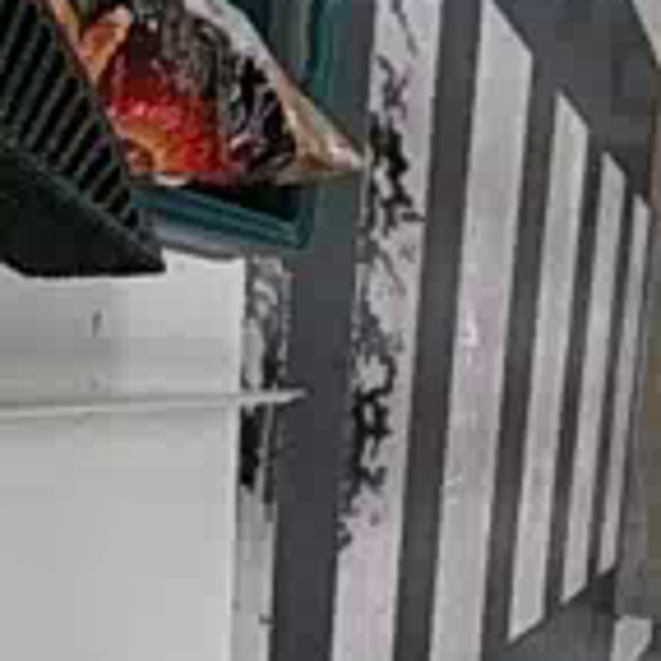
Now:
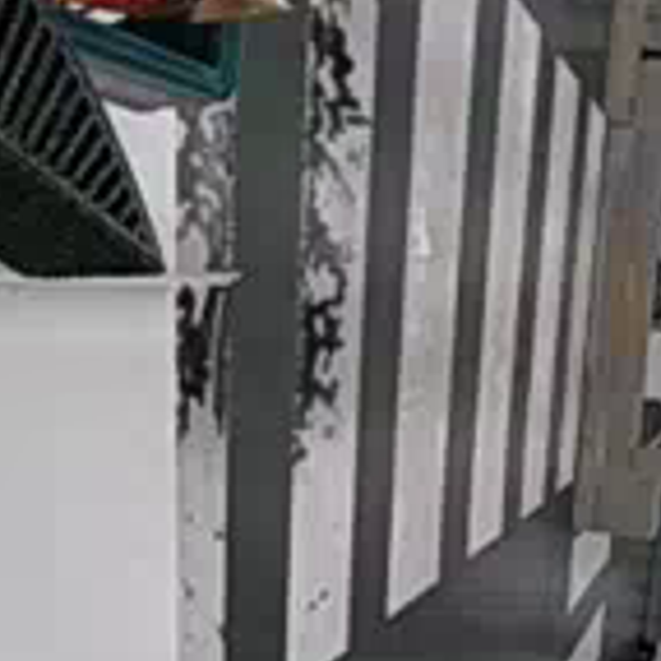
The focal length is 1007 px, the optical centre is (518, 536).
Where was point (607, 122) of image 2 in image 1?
[652, 214]
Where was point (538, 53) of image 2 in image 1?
[585, 150]
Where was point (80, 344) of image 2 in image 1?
[145, 463]
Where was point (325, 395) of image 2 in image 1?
[372, 481]
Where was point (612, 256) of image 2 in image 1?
[655, 344]
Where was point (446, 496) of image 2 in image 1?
[488, 581]
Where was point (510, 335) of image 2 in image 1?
[555, 421]
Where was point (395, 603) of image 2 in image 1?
out of view
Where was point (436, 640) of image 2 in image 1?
out of view
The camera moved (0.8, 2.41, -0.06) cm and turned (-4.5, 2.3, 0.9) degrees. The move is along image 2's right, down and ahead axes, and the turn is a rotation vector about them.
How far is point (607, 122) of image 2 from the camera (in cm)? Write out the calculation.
In image 1: (652, 214)
Lens distortion: small
Corrected for the turn = (652, 214) rotated by (4.5, -2.3, -0.9) degrees = (608, 124)
Shift in y = 124 - 122 = 2 px, too small to triangulate
Depth by eye ≈ 612.4 cm
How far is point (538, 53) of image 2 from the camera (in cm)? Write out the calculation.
In image 1: (585, 150)
Lens distortion: small
Corrected for the turn = (585, 150) rotated by (4.5, -2.3, -0.9) degrees = (539, 56)
Shift in y = 56 - 53 = 3 px, too small to triangulate
Depth by eye ≈ 431.1 cm
